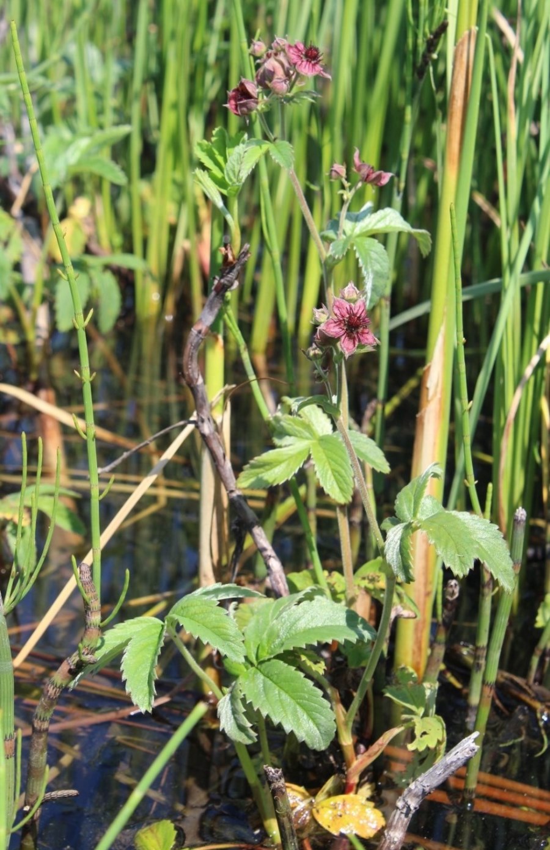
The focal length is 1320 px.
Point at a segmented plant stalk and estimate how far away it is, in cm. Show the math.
Pixel: (79, 322)
Opposite edges: (11, 25), (100, 581)
Apparent size = sqrt((100 - 11)**2 + (581 - 25)**2) = 563 px
Physical size ~ 24.2 cm
Distance = focal length * physical size / apparent size = 1320 * 24.2 / 563 = 56.7 cm
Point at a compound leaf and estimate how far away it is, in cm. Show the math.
Pixel: (290, 702)
Opposite edges: (250, 668), (332, 737)
Apparent size = sqrt((332 - 250)**2 + (737 - 668)**2) = 107 px
Physical size ~ 5.0 cm
Distance = focal length * physical size / apparent size = 1320 * 5.0 / 107 = 61.7 cm
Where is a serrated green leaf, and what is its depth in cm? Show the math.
Pixel: (312, 627)
Opposite edges: (261, 637), (361, 618)
Apparent size = sqrt((361 - 261)**2 + (637 - 618)**2) = 102 px
Physical size ~ 4.9 cm
Distance = focal length * physical size / apparent size = 1320 * 4.9 / 102 = 63.4 cm
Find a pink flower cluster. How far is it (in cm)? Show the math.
Pixel: (275, 72)
Opposite edges: (225, 104), (316, 47)
Apparent size = sqrt((316 - 225)**2 + (104 - 47)**2) = 107 px
Physical size ~ 5.2 cm
Distance = focal length * physical size / apparent size = 1320 * 5.2 / 107 = 64.1 cm
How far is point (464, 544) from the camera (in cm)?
57.3
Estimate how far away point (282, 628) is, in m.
0.638
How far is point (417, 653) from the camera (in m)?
0.747
